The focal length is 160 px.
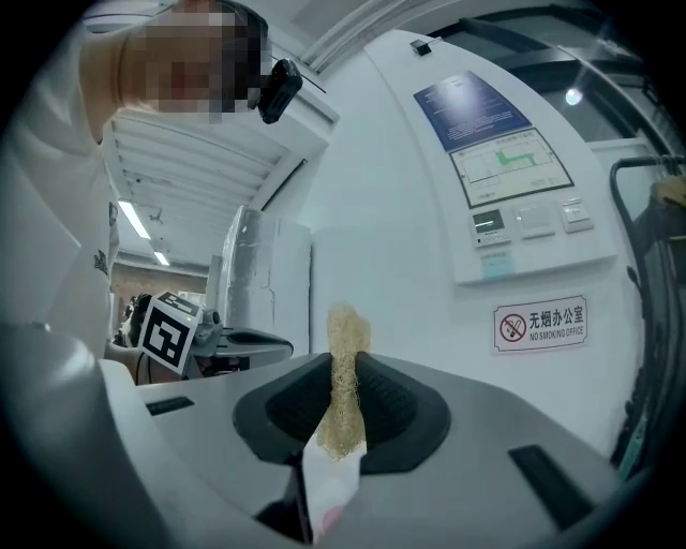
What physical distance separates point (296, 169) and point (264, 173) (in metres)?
0.49

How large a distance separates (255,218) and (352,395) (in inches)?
28.08

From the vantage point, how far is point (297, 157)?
1.12 m

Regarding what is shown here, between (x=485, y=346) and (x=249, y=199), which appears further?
(x=249, y=199)

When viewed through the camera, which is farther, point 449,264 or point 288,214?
point 288,214

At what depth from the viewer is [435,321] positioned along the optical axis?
40.0cm

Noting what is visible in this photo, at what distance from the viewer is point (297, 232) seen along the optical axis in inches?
29.69

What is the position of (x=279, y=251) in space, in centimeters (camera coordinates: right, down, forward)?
(-28.3, -10.2, 67.1)

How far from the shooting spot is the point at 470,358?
31.8 cm

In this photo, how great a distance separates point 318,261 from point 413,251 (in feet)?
1.50

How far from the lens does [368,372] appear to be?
0.09 meters

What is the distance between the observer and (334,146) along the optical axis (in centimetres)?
87.9

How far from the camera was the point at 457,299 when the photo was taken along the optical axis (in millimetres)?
371

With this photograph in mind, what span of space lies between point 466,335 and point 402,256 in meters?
0.29

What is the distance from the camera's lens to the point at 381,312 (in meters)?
0.52

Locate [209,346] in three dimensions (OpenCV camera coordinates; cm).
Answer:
(-15.7, 8.4, 14.7)

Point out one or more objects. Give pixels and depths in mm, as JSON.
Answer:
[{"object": "sponge", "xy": [343, 379], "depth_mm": 99}]

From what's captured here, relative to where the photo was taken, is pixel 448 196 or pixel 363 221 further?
pixel 363 221
